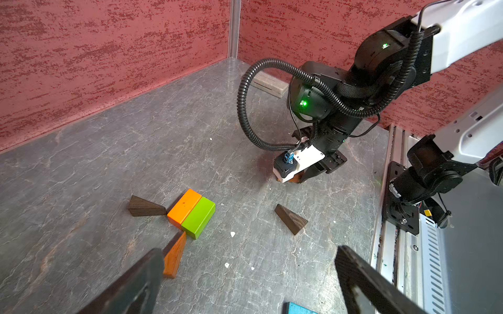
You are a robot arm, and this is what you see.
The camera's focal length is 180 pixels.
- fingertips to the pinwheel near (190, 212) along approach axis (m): 0.175
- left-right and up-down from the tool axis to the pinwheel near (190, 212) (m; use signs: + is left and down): (+0.105, +0.138)
